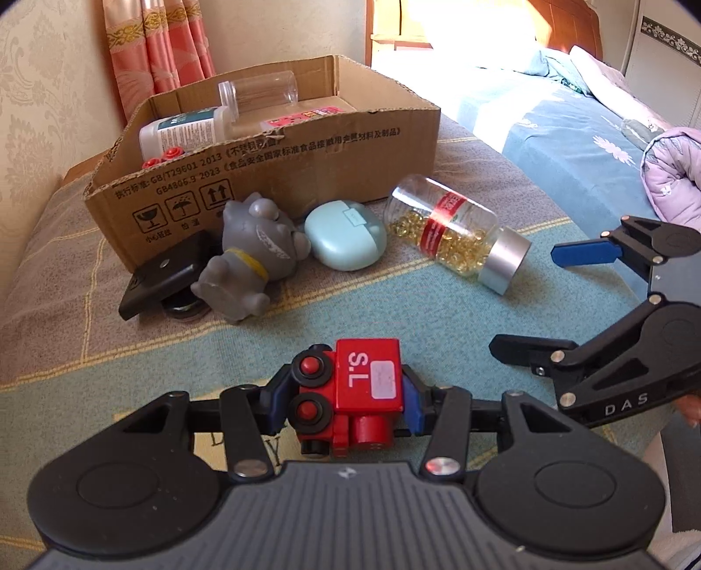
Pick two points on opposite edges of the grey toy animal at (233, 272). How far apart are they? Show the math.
Real size ≈ 6.8 cm
Opposite edges: (208, 305), (281, 211)
Size in pixels = √((281 - 208)² + (305 - 211)²) = 119 px
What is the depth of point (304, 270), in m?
0.212
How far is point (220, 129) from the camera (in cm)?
24.8
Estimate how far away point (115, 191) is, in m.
0.155
